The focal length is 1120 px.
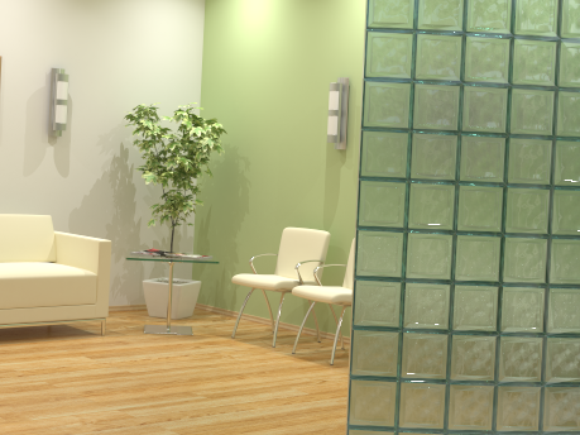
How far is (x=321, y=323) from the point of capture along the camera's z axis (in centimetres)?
928

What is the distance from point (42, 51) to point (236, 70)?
179cm

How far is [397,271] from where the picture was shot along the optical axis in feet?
14.9

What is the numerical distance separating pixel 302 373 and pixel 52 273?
210cm

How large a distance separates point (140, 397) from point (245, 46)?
425 cm

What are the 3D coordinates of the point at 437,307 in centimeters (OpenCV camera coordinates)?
(59, 36, 458)

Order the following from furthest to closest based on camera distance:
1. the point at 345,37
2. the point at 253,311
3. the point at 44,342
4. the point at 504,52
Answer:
the point at 253,311 > the point at 345,37 > the point at 44,342 > the point at 504,52

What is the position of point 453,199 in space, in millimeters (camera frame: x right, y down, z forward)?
(651, -76, 4551)

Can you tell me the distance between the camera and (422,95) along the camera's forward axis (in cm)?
452

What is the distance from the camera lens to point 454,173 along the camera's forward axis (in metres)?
4.54

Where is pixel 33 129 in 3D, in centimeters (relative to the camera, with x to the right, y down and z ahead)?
(-217, -74, 935)

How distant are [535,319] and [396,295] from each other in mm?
580

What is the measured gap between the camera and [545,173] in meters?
4.61

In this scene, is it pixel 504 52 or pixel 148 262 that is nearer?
pixel 504 52

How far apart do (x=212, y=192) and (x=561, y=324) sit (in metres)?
6.00

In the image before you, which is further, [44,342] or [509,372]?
[44,342]

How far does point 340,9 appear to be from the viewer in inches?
358

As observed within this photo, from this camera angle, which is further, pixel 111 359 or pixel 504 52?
pixel 111 359

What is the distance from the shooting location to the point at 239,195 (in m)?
10.1

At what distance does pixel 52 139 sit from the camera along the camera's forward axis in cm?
948

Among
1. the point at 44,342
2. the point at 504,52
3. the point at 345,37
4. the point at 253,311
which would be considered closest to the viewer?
the point at 504,52

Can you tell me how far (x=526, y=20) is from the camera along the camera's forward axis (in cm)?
456

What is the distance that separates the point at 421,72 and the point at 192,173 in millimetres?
5523
